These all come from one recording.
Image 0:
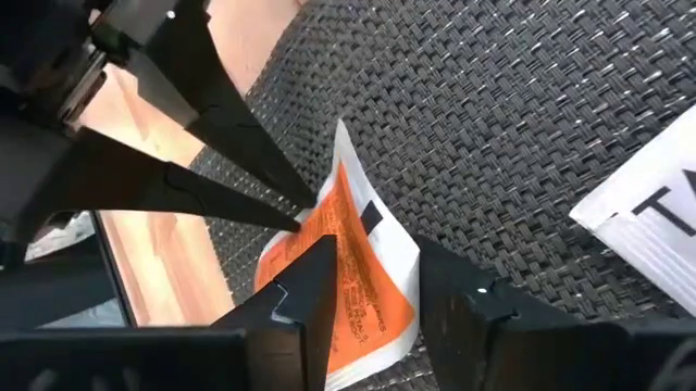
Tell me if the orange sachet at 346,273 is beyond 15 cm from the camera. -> no
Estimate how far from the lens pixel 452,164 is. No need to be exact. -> 10 cm
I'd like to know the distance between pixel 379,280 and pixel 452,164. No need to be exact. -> 4 cm
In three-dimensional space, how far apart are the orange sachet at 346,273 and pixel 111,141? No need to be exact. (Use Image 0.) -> 7 cm
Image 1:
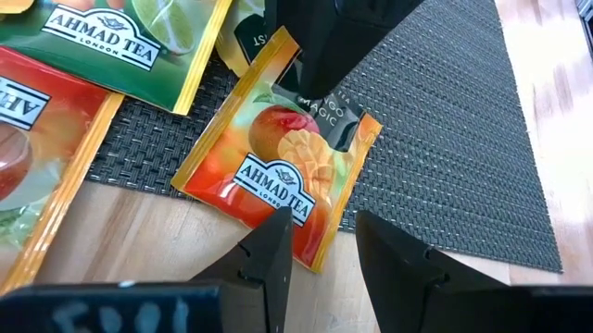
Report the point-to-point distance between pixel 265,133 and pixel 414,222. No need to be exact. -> 8 cm
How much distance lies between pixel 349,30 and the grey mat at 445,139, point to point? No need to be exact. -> 11 cm
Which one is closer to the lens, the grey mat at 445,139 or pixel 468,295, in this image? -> pixel 468,295
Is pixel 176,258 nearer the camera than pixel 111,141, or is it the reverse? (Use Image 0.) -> pixel 111,141
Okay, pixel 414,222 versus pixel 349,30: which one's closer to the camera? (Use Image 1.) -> pixel 349,30
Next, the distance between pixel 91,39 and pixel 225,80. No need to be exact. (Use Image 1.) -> 5 cm
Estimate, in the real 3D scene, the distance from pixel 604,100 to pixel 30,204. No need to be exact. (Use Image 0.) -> 13 cm
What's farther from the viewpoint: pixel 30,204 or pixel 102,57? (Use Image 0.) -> pixel 102,57
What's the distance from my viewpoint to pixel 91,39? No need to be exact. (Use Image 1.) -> 10 cm
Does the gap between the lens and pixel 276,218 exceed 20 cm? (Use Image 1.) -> no
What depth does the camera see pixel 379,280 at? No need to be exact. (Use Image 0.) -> 11 cm
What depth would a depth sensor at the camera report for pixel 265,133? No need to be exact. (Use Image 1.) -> 11 cm
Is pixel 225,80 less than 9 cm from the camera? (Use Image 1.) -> no
